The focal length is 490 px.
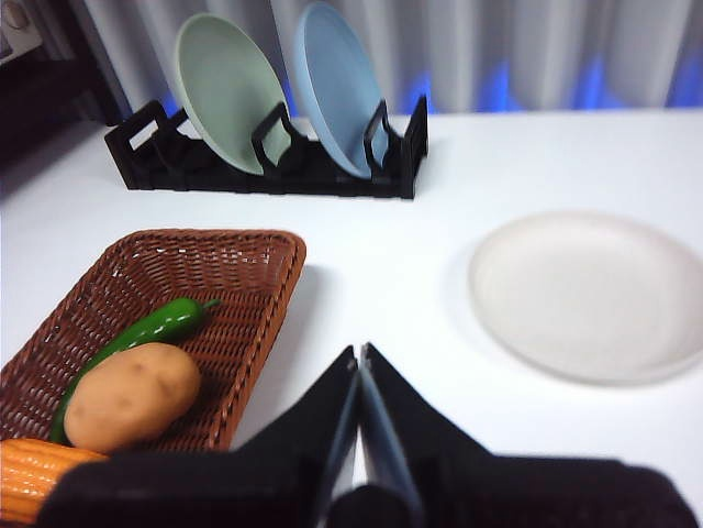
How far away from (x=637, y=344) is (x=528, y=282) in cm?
10.3

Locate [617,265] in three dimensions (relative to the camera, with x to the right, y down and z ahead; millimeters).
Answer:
(239, 3, 461)

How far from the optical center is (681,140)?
63.3cm

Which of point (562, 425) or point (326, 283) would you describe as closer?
point (562, 425)

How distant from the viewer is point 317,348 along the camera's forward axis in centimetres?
43.8

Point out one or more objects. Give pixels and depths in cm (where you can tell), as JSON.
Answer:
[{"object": "corn", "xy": [33, 479], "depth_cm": 28.6}, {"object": "cucumber", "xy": [137, 336]}]

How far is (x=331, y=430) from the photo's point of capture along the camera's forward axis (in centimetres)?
8.5

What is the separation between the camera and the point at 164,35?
80.0 cm

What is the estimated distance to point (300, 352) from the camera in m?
0.435

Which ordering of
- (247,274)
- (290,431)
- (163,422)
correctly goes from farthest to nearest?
(247,274) > (163,422) > (290,431)

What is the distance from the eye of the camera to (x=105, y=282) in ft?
1.472

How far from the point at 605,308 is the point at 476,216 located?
0.183 m

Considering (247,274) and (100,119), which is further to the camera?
(100,119)

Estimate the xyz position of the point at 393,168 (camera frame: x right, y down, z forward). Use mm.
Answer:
(42, -116, 613)

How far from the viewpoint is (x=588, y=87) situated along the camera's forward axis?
730 mm

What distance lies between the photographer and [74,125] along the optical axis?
91.3 centimetres

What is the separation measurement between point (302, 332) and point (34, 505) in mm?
230

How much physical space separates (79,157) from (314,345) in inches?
23.60
